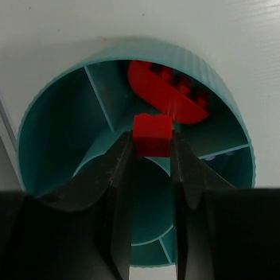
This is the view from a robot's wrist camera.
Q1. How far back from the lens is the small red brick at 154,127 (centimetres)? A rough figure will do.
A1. 14 cm.

